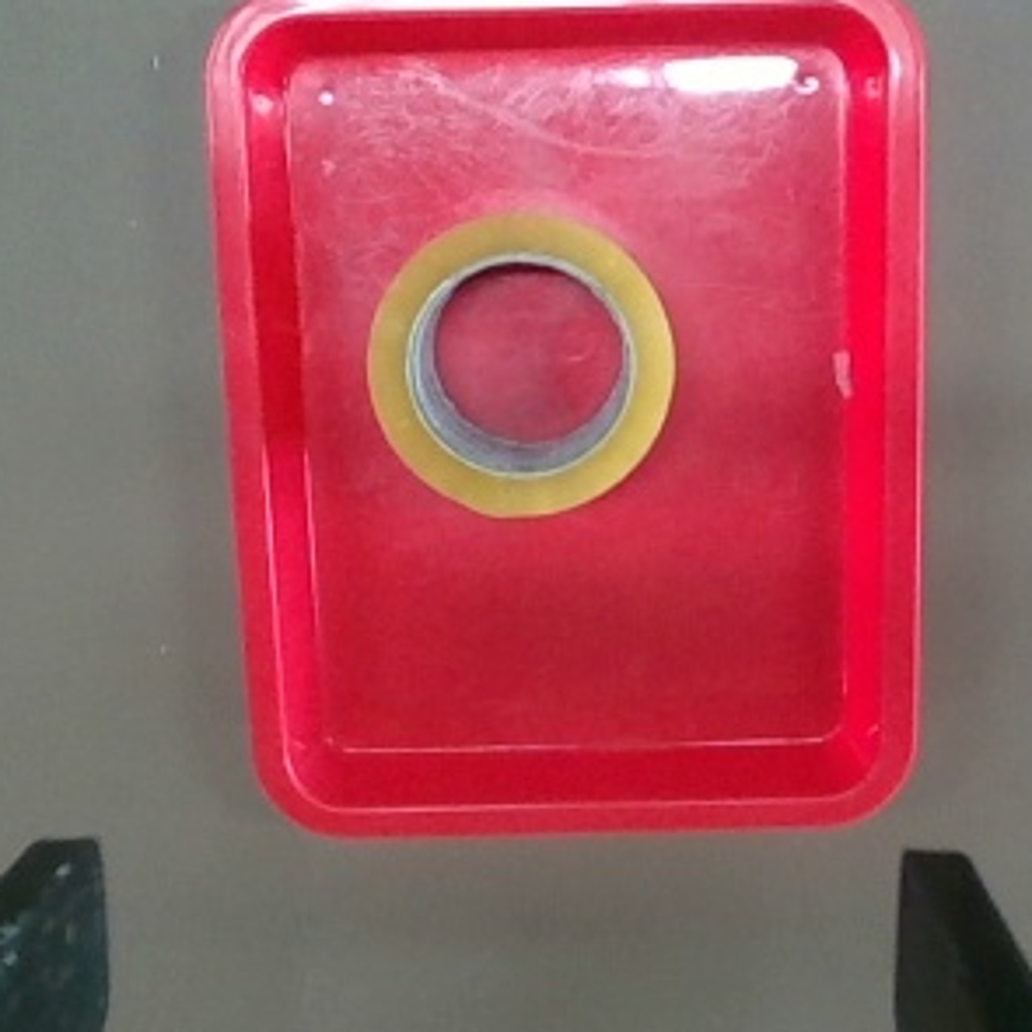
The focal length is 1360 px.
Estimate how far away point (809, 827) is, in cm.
54.4
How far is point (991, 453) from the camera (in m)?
0.548
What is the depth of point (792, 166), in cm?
52.9
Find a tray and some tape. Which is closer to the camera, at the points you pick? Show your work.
Tray: pixel (771, 599), depth ≈ 55.7 cm
Tape: pixel (393, 376), depth ≈ 49.5 cm
Compare the depths: 49.5 < 55.7
Closer to the camera: tape
